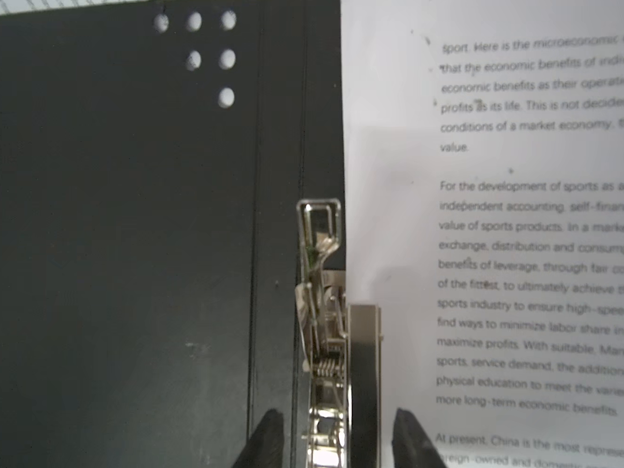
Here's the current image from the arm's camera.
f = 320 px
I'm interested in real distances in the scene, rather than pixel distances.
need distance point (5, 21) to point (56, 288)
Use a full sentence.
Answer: A string stretched from point (5, 21) to point (56, 288) would measure 12.2 centimeters.
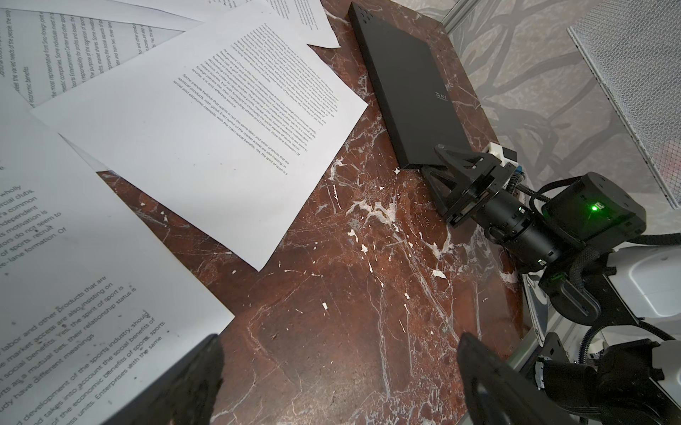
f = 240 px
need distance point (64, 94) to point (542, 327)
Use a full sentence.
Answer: A string stretched from point (64, 94) to point (542, 327) would measure 67.2 centimeters.
